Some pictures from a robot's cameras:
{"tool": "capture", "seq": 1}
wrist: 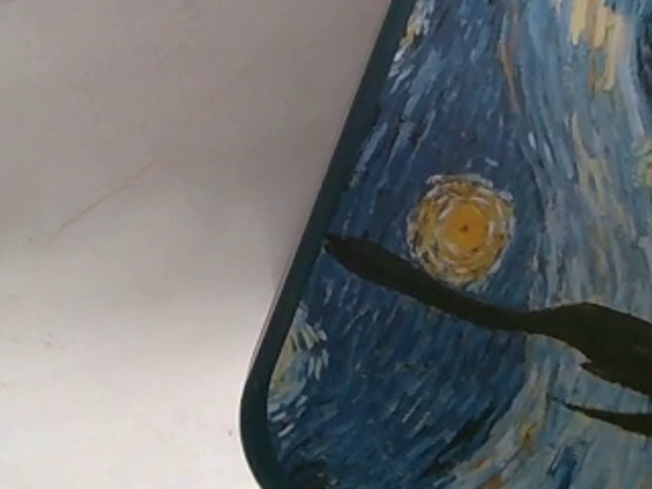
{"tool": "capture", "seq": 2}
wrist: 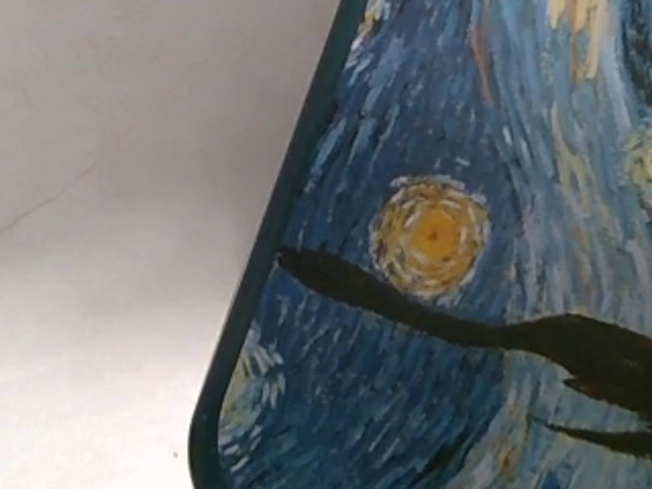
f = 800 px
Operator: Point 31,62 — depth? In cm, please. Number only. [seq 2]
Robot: 15
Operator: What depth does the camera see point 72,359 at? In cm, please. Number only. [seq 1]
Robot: 17
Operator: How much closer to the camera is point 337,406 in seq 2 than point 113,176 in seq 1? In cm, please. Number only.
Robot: 8
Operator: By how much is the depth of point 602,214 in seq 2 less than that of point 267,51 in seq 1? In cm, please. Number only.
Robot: 8
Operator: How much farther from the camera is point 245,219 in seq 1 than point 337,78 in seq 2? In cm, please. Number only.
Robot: 8
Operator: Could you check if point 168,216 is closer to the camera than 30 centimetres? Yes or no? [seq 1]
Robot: Yes.
